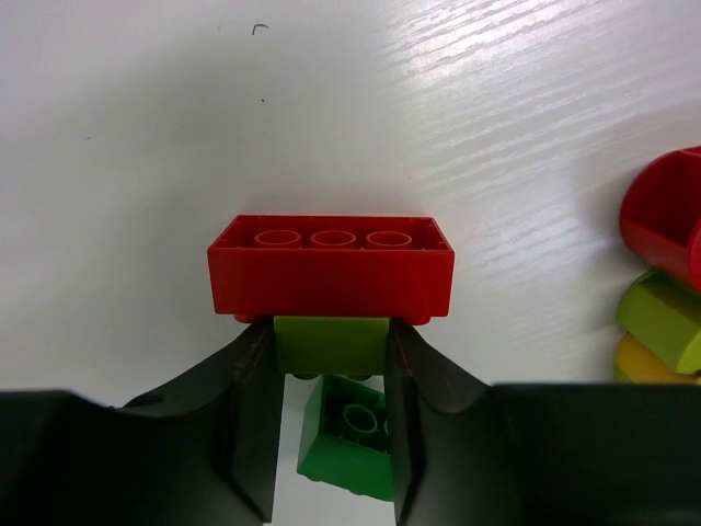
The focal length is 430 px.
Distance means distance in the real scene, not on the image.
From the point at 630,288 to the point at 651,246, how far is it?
2.6 cm

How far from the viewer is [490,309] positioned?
0.496 ft

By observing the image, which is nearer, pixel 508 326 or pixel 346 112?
pixel 346 112

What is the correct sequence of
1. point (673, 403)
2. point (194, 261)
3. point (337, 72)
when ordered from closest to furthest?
point (673, 403)
point (337, 72)
point (194, 261)

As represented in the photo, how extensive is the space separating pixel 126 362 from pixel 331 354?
87 mm

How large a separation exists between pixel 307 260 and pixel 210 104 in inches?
2.22

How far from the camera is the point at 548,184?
134mm

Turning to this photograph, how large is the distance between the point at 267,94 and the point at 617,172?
0.360 ft

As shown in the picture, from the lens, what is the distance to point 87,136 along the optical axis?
0.419ft

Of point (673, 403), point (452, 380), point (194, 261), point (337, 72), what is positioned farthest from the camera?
point (194, 261)

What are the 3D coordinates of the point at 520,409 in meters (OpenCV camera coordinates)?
(0.013, 0.012, 0.035)

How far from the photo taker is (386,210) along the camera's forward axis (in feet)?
0.450

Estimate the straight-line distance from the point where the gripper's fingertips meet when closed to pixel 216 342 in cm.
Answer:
4.5

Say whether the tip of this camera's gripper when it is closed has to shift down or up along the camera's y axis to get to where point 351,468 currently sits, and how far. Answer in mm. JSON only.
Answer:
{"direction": "down", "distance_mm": 47}

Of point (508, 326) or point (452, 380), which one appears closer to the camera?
point (452, 380)

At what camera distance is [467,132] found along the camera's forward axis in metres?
0.128

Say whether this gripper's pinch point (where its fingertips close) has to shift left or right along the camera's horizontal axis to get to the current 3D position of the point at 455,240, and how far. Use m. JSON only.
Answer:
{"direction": "right", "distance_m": 0.040}

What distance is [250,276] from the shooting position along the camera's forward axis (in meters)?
0.113

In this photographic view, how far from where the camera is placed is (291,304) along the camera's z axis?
116 millimetres

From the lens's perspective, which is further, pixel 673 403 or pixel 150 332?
pixel 150 332

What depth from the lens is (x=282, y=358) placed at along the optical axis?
0.123 metres

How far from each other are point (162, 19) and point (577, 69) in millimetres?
117

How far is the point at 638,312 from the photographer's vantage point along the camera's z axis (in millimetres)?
143

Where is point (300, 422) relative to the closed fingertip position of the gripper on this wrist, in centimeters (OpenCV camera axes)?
(-1.5, 4.4, 2.0)

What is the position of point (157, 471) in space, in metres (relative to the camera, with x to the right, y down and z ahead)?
(-0.025, 0.027, 0.054)

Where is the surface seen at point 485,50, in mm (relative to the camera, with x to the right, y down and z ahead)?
(37, -60, 120)
